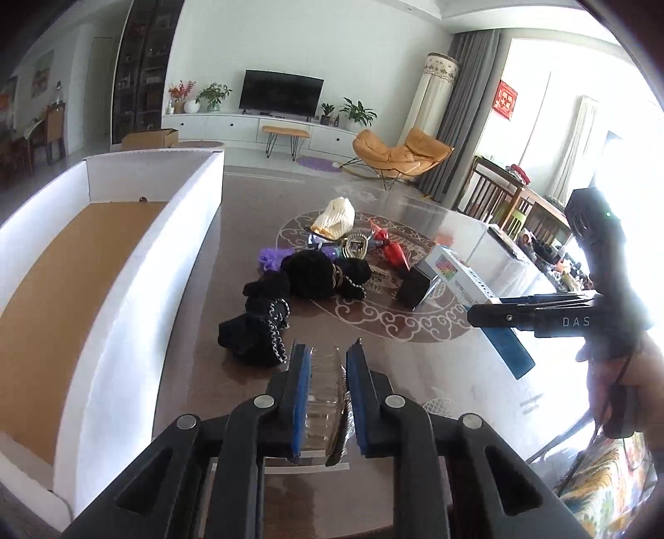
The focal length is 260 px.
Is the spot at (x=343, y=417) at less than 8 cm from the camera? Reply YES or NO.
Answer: NO
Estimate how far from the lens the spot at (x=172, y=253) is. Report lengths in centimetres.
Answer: The spot at (x=172, y=253) sits about 20 cm away.
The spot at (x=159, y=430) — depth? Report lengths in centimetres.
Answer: It's about 15 cm away.
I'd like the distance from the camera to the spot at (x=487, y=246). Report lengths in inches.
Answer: The spot at (x=487, y=246) sits about 24 in away.
